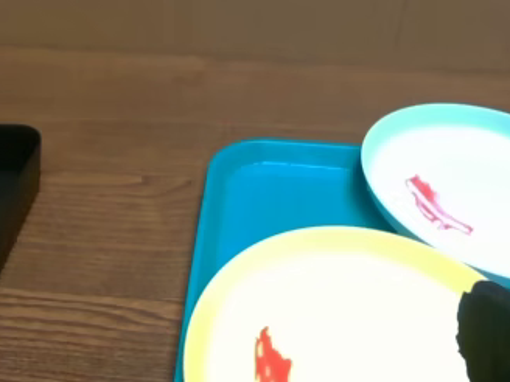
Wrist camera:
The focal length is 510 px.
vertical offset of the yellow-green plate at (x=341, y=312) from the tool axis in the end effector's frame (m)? Move 0.151 metres down.
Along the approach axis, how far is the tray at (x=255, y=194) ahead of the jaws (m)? 0.254 metres from the fingertips.
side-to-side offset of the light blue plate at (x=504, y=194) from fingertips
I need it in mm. Should be 217 millimetres to the right.
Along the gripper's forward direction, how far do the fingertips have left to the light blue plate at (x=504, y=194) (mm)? Looks like 247 millimetres.
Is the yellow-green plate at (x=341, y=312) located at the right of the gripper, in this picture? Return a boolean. true
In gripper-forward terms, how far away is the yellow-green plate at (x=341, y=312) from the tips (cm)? Roughly 14.2 centimetres.
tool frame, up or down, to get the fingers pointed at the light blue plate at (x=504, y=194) The gripper should go down.
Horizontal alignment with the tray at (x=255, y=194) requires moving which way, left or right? Looks like right.
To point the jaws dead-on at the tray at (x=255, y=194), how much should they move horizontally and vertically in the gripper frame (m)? It's 0.030 metres to the right and 0.146 metres down in the gripper's frame.
